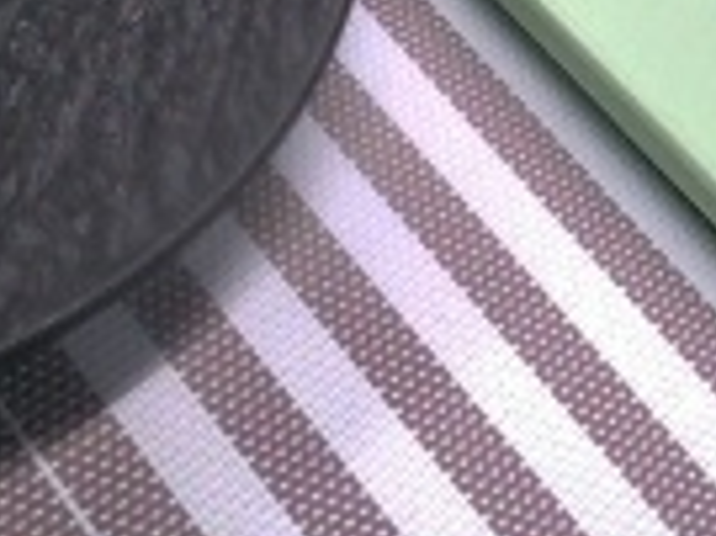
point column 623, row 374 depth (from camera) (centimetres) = 18.7
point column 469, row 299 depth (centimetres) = 18.5
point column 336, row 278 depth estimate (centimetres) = 18.0
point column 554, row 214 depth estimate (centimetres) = 19.6
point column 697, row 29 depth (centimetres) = 22.0
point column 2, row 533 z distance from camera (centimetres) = 15.1
